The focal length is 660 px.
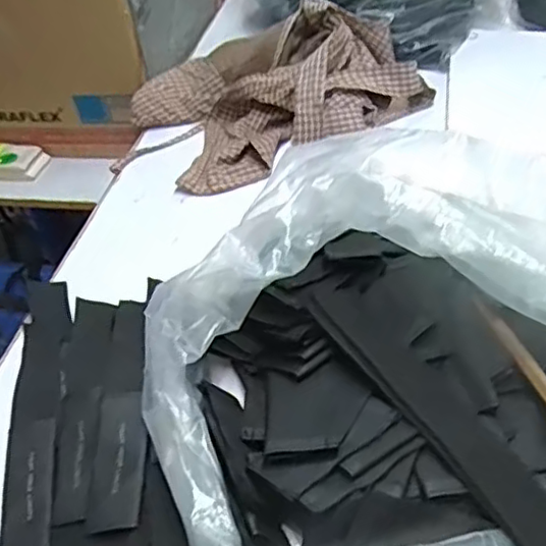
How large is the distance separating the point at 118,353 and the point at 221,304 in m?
0.11

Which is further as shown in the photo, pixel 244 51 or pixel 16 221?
pixel 16 221

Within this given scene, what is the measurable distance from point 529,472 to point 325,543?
147 mm

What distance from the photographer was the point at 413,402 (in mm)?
466

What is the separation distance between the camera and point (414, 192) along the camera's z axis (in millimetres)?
460

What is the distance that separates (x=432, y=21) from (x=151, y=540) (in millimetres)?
784

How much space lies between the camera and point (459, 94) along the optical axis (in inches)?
32.47

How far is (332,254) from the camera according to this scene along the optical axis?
0.57 metres

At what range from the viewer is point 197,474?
42.7 centimetres

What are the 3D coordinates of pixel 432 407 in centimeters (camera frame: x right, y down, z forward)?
(11.4, 9.6, 46.7)

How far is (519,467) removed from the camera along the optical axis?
1.455 feet

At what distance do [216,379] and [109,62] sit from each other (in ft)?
1.67

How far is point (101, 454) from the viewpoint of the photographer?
47.2 centimetres

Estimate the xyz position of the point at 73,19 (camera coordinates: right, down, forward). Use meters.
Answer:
(-0.251, -0.320, 0.829)

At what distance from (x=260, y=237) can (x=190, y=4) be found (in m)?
0.66

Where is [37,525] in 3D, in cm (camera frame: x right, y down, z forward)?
(-16.0, 17.1, 44.6)

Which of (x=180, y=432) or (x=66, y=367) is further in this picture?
(x=66, y=367)

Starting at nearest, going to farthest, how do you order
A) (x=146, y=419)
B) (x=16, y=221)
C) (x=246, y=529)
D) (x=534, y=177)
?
(x=246, y=529) < (x=146, y=419) < (x=534, y=177) < (x=16, y=221)

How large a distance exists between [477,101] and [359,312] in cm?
41.8

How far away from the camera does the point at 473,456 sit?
444 mm

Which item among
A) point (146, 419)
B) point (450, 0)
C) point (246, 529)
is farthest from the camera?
point (450, 0)

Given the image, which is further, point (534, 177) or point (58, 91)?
point (58, 91)

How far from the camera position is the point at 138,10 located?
0.83 metres
